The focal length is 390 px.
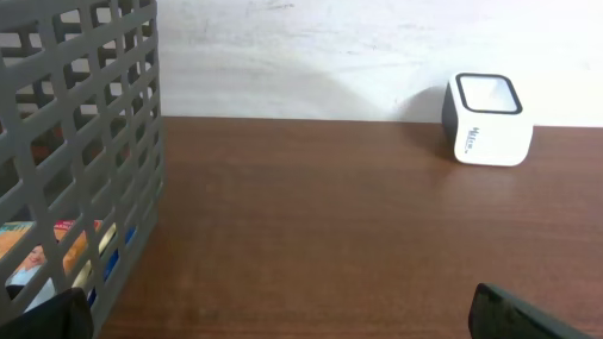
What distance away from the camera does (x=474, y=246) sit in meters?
0.38

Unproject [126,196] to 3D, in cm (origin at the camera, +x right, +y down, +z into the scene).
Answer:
(-13.4, 2.1, 29.0)

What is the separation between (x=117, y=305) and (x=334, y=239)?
19.9 centimetres

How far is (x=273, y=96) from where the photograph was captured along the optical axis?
62.4 centimetres

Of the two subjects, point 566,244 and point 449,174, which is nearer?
point 566,244

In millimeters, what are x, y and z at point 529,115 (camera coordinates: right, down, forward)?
(284, -67, 492)

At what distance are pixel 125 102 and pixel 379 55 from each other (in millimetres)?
422

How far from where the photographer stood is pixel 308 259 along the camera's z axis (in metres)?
0.35

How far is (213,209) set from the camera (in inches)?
16.30

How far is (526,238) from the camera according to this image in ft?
1.27

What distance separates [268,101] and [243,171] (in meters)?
0.18

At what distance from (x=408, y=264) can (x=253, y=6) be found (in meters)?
0.41

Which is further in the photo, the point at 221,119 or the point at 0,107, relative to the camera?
the point at 221,119

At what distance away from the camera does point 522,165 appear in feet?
1.69

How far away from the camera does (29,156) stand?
162mm

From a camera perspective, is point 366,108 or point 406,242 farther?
point 366,108

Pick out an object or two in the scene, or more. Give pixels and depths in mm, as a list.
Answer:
- basket wall [32, 135]: 162 mm
- scanner [488, 121]: 489 mm

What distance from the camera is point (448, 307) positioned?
1.020ft
